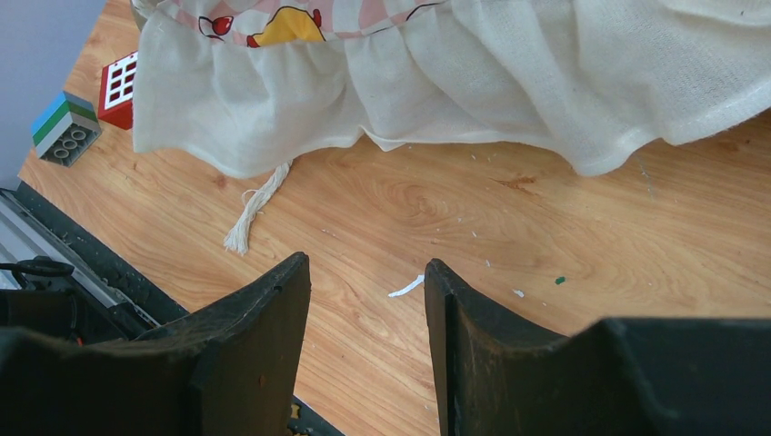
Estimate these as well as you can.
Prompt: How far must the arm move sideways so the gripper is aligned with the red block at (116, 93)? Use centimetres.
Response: left 27.2 cm

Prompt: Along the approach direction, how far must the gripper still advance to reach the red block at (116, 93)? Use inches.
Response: 10.8 in

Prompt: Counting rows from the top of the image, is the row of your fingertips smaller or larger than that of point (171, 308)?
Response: smaller

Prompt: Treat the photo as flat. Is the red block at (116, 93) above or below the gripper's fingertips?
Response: above

